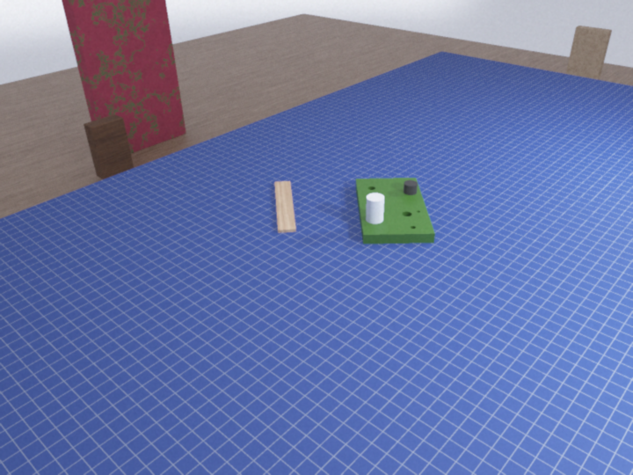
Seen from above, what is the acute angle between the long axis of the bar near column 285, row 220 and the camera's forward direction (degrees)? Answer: about 5 deg
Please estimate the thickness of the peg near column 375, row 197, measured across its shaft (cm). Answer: about 2.7 centimetres
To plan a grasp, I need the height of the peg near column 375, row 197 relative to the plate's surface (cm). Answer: about 4.0 centimetres
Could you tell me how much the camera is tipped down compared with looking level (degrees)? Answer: about 32 deg
